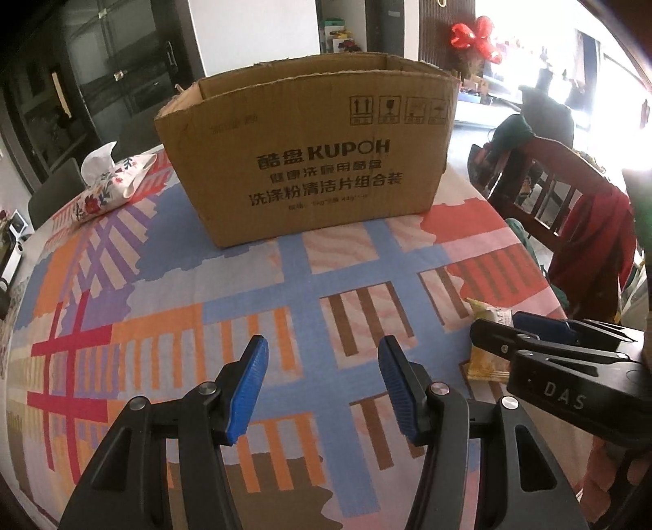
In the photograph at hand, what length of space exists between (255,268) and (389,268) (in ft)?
0.399

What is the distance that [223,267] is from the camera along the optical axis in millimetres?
230

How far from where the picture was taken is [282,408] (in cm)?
15.7

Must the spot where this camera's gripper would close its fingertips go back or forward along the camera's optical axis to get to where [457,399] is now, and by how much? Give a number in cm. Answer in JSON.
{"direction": "back", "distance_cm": 6.4}

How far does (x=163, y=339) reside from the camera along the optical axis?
191mm

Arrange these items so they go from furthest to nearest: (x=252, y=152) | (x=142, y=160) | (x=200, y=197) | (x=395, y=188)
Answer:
(x=142, y=160) > (x=395, y=188) > (x=200, y=197) > (x=252, y=152)

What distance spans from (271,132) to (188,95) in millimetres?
129

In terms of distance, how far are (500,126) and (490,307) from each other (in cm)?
45.3

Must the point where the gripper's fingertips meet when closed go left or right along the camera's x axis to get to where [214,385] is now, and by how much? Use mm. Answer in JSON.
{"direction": "left", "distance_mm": 38}

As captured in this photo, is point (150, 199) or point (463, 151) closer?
point (150, 199)

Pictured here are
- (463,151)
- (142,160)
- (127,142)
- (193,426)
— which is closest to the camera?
(193,426)

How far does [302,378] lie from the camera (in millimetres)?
169

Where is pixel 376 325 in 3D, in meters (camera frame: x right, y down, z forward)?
(0.041, 0.037, 0.187)

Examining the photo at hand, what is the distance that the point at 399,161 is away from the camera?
18.7cm

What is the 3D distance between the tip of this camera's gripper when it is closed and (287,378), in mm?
60

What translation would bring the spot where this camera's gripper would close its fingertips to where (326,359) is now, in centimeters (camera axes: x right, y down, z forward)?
(0.3, 2.5, 4.5)

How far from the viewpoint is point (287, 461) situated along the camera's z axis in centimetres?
13.5

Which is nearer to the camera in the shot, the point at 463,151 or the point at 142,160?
the point at 142,160

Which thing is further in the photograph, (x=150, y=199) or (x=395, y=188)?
(x=150, y=199)

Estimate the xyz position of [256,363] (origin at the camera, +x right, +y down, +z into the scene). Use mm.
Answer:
(-28, 37, 100)

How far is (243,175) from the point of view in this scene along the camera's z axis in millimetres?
176

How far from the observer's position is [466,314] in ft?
0.602

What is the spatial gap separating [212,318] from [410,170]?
0.215 metres

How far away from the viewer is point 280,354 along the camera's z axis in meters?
0.180

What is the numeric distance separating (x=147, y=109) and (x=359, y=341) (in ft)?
2.561

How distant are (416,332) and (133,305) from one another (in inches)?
11.04

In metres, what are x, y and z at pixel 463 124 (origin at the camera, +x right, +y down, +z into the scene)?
(1.325, -1.444, 1.765)
